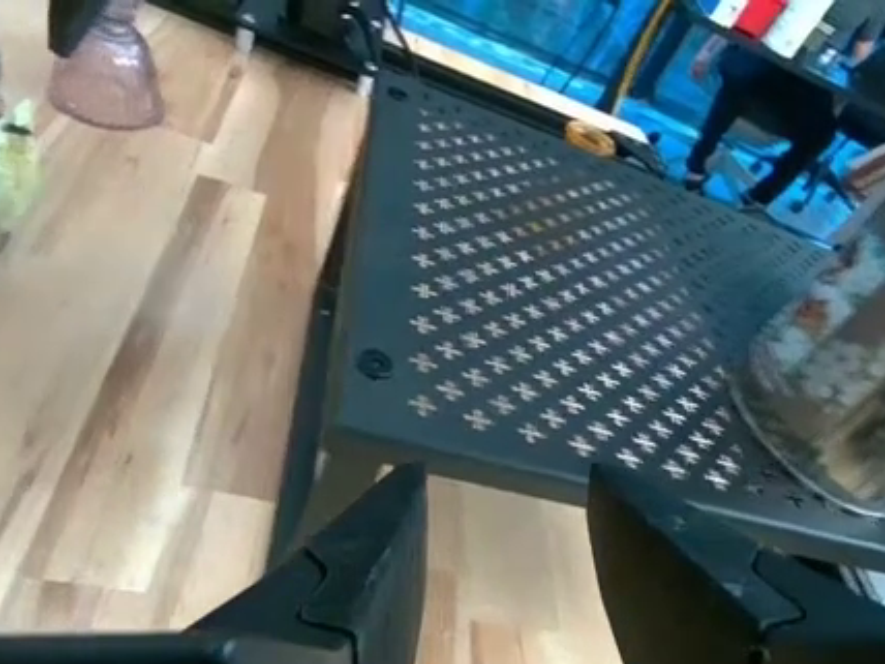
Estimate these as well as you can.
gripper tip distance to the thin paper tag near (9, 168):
11.6 inches.
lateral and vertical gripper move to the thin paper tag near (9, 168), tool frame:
8.1 inches left and 1.5 inches up.
